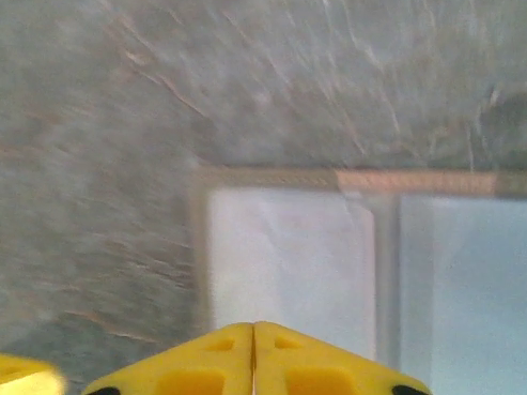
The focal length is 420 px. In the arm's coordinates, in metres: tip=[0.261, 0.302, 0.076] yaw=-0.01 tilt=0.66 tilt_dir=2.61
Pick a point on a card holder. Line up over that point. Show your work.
Card holder: pixel (291, 252)
Going straight down, the gripper lands at: (344, 272)
Offset right in the image ~ -0.020 m
Offset up in the image ~ 0.004 m
Image right, in the arm's axes = (cos(yaw), sin(yaw)) = (cos(-0.01), sin(-0.01)) = (1.000, -0.010)
Image up, in the arm's axes = (-sin(yaw), cos(yaw)) = (0.010, 1.000)
Move = offset right * image right + offset up * image up = -0.020 * (1.000, -0.010) + 0.004 * (0.010, 1.000) = (-0.020, 0.004) m
Target = tip + move = (0.261, 0.302) + (-0.020, 0.004) = (0.241, 0.306) m
Distance to move = sqrt((-0.020)**2 + 0.004**2) = 0.02040 m
Lined up before the move (within 0.02 m)? 0.02040 >= 0.02, so no
